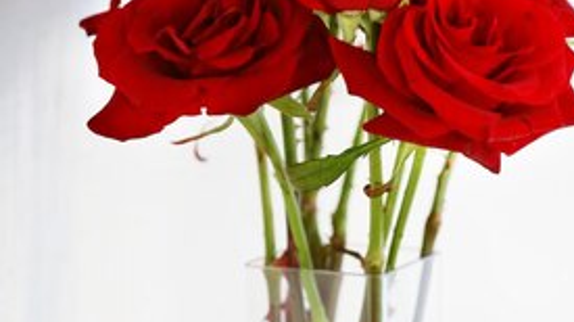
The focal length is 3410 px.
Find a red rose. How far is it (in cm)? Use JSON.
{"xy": [468, 70], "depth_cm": 121.6}
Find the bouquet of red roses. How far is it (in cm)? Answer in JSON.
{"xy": [426, 76], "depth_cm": 122.0}
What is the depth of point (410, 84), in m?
1.218
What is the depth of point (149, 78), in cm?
124.1
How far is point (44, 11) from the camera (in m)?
1.377
